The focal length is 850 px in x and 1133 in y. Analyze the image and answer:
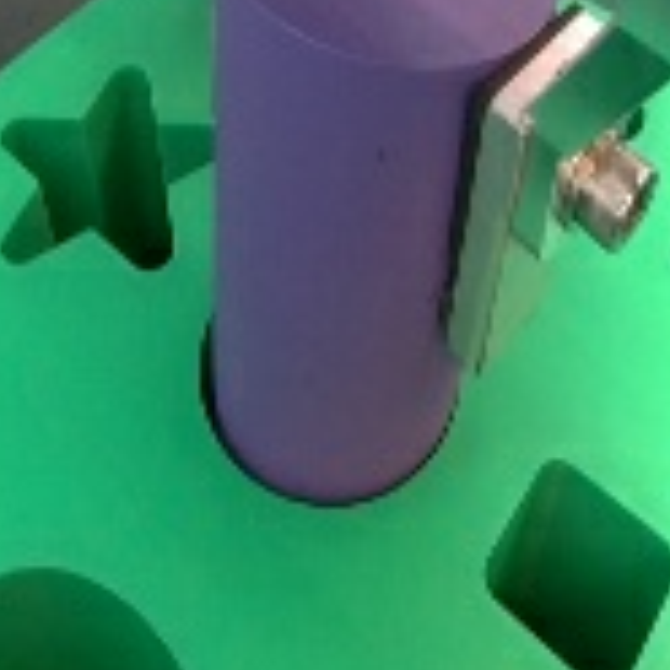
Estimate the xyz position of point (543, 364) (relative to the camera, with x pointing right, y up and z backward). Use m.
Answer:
(0.042, -0.005, -0.173)

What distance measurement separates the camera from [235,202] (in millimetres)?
134

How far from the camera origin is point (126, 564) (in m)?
0.149

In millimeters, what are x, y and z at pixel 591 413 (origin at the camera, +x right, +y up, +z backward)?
(50, -12, -167)

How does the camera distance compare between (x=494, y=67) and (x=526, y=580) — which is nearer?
(x=494, y=67)

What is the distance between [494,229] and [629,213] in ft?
0.061

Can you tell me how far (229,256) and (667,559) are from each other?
0.089m

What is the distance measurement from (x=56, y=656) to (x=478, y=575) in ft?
0.277

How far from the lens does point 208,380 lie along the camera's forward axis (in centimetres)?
17.6

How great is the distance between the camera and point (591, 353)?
17.5 cm

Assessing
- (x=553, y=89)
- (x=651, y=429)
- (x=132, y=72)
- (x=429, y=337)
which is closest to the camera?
(x=553, y=89)

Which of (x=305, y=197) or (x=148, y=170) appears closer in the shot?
(x=305, y=197)

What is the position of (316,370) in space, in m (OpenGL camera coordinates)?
(-0.003, -0.004, -0.141)

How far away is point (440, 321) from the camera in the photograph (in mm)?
142

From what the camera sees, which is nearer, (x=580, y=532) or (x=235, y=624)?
(x=235, y=624)

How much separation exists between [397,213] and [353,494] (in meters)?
0.049

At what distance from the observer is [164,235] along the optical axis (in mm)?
248

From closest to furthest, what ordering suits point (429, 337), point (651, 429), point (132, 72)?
point (429, 337)
point (651, 429)
point (132, 72)

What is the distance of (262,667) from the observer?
0.140m

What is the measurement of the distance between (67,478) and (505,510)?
0.268ft

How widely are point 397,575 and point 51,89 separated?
5.17 inches

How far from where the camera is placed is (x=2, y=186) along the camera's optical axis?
19.6 centimetres

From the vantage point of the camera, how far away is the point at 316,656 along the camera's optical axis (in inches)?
5.56
